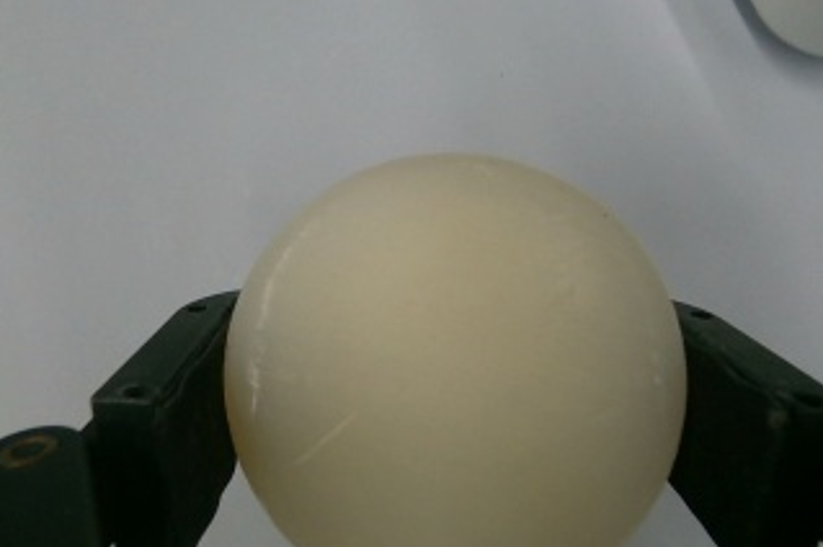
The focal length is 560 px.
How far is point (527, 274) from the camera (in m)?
0.072
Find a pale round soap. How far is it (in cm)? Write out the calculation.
Pixel: (455, 357)
Edge pixels: (225, 374), (684, 374)
Span in the image = 684 - 225 = 459 px
Actual span ≈ 6.4 cm
Depth = focal length × actual span / span in the image = 560 × 6.4 / 459 = 7.8 cm
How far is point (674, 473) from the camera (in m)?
0.085
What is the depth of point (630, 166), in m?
0.142
